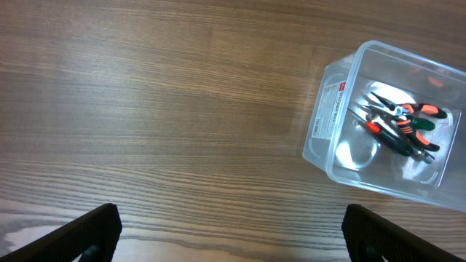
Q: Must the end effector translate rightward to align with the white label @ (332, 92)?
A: Yes
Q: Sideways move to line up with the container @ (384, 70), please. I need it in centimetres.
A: Right 25.0 cm
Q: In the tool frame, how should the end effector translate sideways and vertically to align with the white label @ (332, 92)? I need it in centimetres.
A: Right 13.8 cm, then down 2.2 cm
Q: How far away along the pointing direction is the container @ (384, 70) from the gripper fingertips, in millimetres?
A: 324 mm
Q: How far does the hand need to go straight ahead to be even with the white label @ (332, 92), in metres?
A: 0.249 m
